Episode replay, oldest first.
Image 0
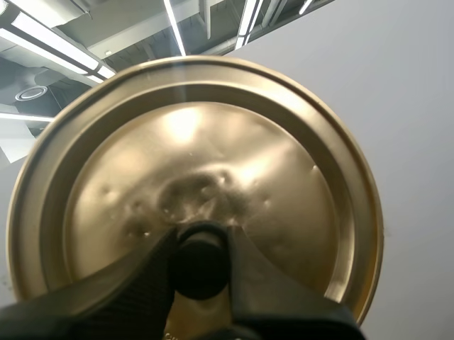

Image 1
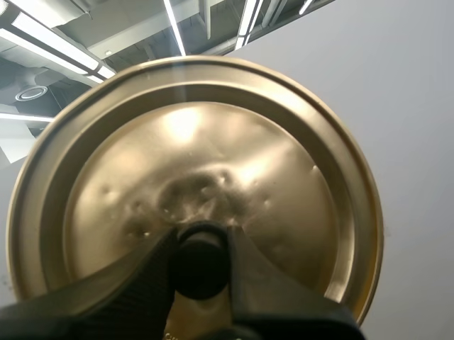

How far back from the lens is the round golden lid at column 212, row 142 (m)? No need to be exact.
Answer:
About 0.13 m.
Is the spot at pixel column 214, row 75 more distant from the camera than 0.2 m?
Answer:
no
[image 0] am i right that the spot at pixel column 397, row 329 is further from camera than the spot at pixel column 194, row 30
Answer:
no
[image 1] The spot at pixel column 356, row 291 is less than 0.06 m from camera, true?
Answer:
no
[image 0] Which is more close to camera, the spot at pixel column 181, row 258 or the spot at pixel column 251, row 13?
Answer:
That's the spot at pixel column 181, row 258.
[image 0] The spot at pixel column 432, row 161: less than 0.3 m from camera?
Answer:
no
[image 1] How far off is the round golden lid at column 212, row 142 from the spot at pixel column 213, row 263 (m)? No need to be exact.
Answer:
Somewhere around 0.06 m.
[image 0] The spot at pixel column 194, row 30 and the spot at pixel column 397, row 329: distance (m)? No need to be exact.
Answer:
3.00 m or so.
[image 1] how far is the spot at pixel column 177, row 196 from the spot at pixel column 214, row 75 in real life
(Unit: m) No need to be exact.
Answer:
They're about 0.06 m apart.
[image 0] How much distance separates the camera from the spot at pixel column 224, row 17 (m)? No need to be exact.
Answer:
Maybe 2.83 m.
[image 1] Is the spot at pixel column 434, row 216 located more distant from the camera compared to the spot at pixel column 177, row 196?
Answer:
yes
